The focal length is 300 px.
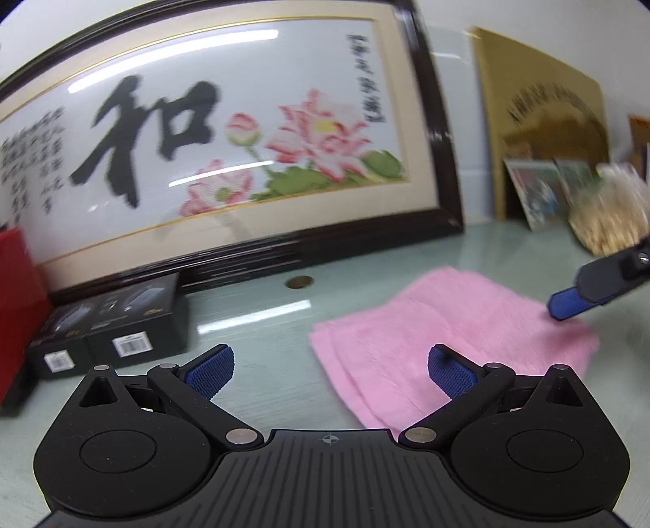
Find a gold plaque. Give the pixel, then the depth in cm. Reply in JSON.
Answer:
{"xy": [540, 106], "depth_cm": 47.0}

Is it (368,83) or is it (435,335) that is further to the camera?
(368,83)

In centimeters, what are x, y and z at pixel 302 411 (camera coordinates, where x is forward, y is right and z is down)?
(20.0, -2.1, 9.7)

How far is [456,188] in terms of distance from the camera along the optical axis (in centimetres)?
44.1

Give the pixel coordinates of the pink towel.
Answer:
(439,337)

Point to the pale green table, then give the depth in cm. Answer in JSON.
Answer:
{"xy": [252, 321], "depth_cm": 30.9}

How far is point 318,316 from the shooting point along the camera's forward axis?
12.19 inches

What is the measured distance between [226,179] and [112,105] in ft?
0.72

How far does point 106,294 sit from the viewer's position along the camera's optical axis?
0.29 metres

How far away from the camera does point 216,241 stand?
37.8cm

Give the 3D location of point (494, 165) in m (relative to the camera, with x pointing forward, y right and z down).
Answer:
(0.500, 0.315, -0.213)

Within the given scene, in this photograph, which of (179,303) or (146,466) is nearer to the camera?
(146,466)

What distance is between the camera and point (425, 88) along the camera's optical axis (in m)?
0.39

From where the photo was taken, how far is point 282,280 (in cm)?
38.8

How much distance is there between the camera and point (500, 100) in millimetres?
446

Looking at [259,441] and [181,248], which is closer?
[259,441]

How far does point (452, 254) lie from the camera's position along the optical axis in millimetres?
411

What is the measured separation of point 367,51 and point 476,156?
0.957 feet

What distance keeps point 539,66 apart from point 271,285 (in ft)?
2.43

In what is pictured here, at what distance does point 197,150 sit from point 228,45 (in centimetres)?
16.6
